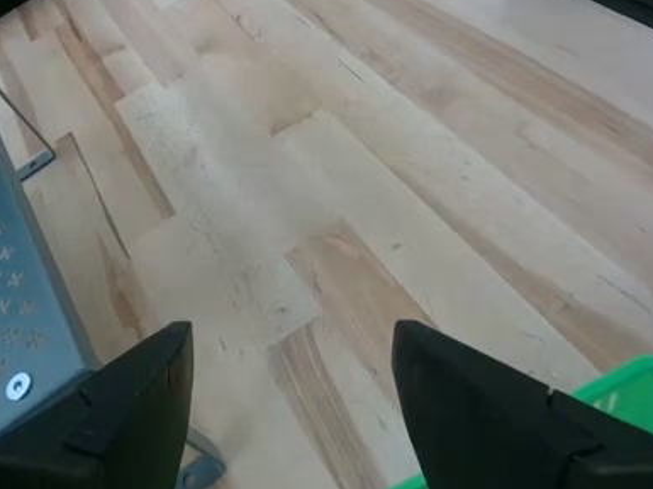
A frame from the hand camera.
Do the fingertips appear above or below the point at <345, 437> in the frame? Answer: above
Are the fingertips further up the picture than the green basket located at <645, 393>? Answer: yes
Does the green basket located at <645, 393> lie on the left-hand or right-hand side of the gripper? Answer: right
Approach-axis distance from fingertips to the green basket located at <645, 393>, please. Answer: 8 centimetres
